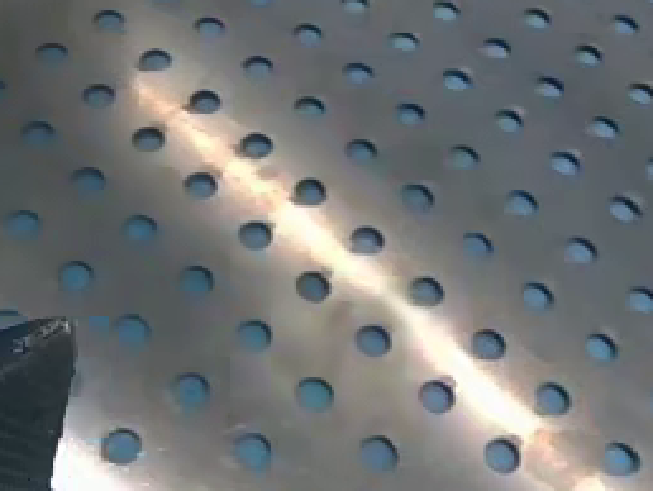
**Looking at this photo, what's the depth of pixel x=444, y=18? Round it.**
10 inches

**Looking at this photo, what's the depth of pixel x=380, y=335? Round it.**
8 inches

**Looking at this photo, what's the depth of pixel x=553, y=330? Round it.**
8 inches

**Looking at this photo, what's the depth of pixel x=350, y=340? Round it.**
8 inches

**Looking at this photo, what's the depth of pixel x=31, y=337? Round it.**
4 inches

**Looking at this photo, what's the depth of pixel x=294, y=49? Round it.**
9 inches

